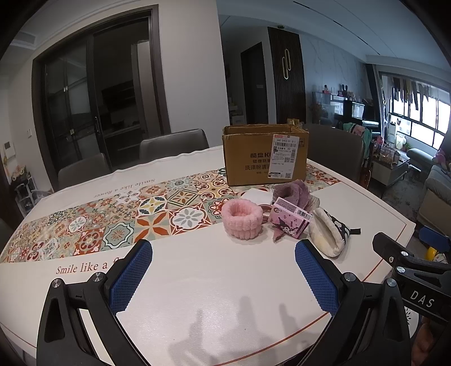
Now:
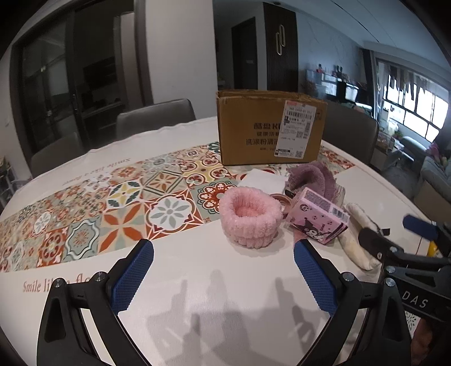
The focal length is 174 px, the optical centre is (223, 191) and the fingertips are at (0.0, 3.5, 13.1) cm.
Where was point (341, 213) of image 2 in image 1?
[305, 213]
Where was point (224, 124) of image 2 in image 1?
[228, 155]
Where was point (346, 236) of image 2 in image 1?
[314, 232]
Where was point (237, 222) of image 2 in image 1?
[232, 219]
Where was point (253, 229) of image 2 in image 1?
[241, 224]
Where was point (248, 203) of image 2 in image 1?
[241, 210]
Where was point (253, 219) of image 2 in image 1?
[242, 217]
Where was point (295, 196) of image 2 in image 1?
[273, 204]
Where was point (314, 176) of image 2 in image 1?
[291, 190]
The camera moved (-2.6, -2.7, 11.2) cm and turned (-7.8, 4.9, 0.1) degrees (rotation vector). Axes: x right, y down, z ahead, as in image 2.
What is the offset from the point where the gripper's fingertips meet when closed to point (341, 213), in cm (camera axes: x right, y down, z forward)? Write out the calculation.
Same point in image 1: (305, 213)
Lens distortion: too large to triangulate
Depth ≈ 17.2 cm
Right of the camera ≈ 14.2 cm
Down from the camera ≈ 2.6 cm
From the fingertips = (right, down, depth) − fingertips = (14.2, 2.6, 17.2) − (0.0, 3.5, 13.1) = (14.2, -0.9, 4.1) cm
Between the fingers? no
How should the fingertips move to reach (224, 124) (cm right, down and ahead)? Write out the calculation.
Same point in image 1: (228, 155)
Lens distortion: small
Corrected for the turn = (228, 155) rotated by (7.8, -4.9, -0.1) degrees = (213, 129)
Disparity in x = 213 − 224 = -11 px
Pixels from centre = 213 − 223 = -10 px
Depth = (focal length × move right − pixels from centre × move ahead) ÷ disparity = (174 × (-2.6) − (-10) × 11.2) ÷ (-11) = (-452.4 − (-112)) ÷ (-11) = -340.4 ÷ (-11) = 30.9 cm
Right of the camera ≈ 0.2 cm
Down from the camera ≈ -12.6 cm
From the fingertips = (right, down, depth) − fingertips = (0.2, -12.6, 30.9) − (0.0, 3.5, 13.1) = (0.2, -16.1, 17.8) cm
Between the fingers? no
